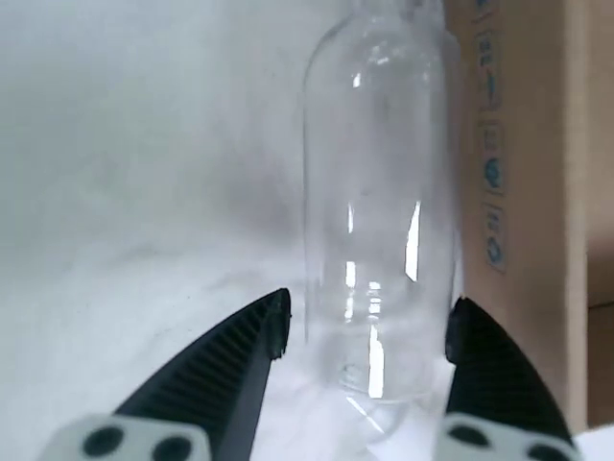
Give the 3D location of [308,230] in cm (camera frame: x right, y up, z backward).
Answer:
(-0.2, 0.0, -15.7)

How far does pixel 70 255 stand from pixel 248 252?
56 millimetres

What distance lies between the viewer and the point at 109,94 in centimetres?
12.8

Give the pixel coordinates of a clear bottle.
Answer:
(379, 212)

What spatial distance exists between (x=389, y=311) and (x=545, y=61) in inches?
3.85

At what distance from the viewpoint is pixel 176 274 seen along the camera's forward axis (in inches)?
5.75

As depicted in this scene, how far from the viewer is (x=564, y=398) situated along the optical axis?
117 mm

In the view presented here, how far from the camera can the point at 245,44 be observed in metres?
0.134

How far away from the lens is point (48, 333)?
0.144 m

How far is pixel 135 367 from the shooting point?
5.97 inches

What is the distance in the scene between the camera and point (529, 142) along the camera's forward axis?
4.48 inches

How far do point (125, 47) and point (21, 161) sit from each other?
4.6 cm

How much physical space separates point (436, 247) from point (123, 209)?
11.0cm

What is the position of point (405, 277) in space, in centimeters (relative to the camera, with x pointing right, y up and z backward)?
(3.5, -1.7, -16.3)

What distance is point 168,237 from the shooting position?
14.3 cm
